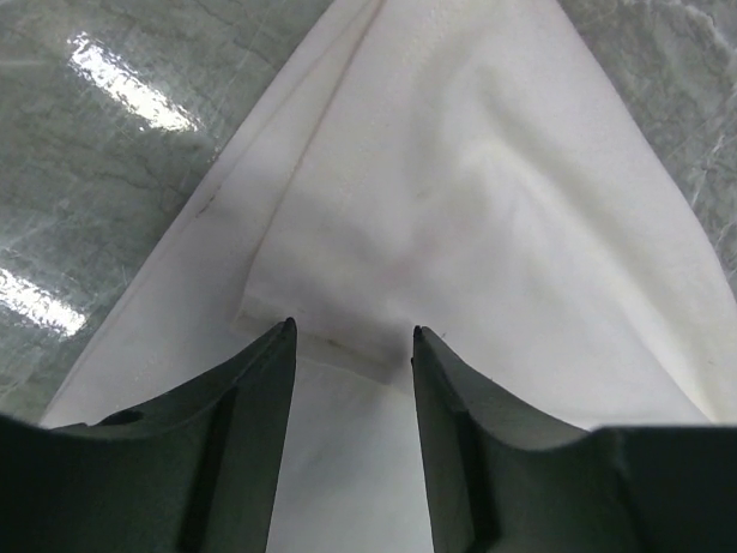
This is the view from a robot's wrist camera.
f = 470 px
Query: What's the distance to the spot at pixel (387, 474) from the camera position in mm?
Result: From where the picture was taken, the spot at pixel (387, 474) is about 188 millimeters away.
Query: Depth comparison between the spot at pixel (131, 493) and the spot at pixel (267, 178): which is farther?
Result: When the spot at pixel (131, 493) and the spot at pixel (267, 178) are compared by camera distance, the farther is the spot at pixel (267, 178).
Query: How far is the spot at pixel (187, 524) from where the picture was taken in mm?
Result: The camera's distance to the spot at pixel (187, 524) comes out to 66 millimeters.
Query: Compare the depth of the spot at pixel (36, 28) and the spot at pixel (681, 56). Which is farther?
Result: When the spot at pixel (36, 28) and the spot at pixel (681, 56) are compared by camera distance, the farther is the spot at pixel (681, 56).
Query: How far does the spot at pixel (527, 296) lie from the point of view of this shot in mm?
Result: From the viewpoint of this photo, the spot at pixel (527, 296) is 199 millimeters away.
Query: Measure the spot at pixel (36, 28) to the spot at pixel (267, 178), straight line. In mm, please.
Result: The 3D distance between the spot at pixel (36, 28) and the spot at pixel (267, 178) comes to 67 millimeters.
